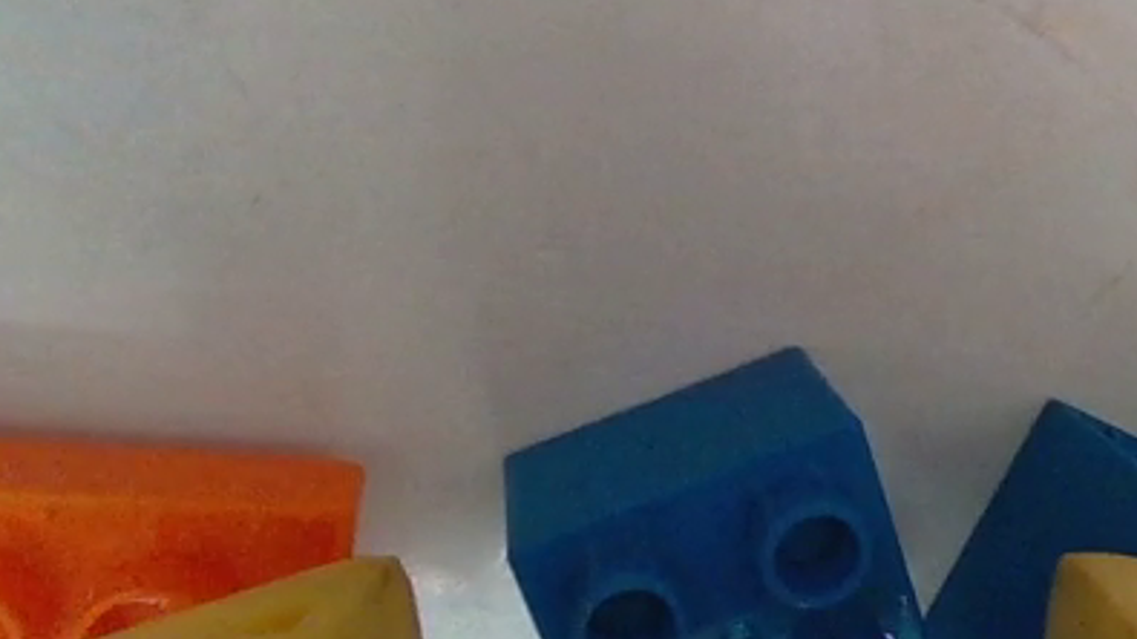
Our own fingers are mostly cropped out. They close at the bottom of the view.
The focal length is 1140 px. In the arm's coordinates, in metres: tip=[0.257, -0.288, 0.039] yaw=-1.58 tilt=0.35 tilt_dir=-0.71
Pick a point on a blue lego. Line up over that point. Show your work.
Blue lego: at (683, 545)
Going straight down, the gripper lands at: (721, 592)
Offset right in the image: about -0.003 m
Offset up in the image: about 0.004 m
Image right, in the arm's axes = (cos(yaw), sin(yaw)) = (cos(-1.58), sin(-1.58)) = (-0.009, -1.000)
Image up, in the arm's axes = (-sin(yaw), cos(yaw)) = (1.000, -0.009)
Move = offset right * image right + offset up * image up = -0.003 * (-0.009, -1.000) + 0.004 * (1.000, -0.009) = (0.004, 0.003) m
Target = tip + move = (0.257, -0.288) + (0.004, 0.003) = (0.261, -0.285) m
Length of the move = sqrt(0.004^2 + 0.003^2) = 0.005 m
Lined up before the move (within 0.02 m)? 0.005 < 0.02, so yes
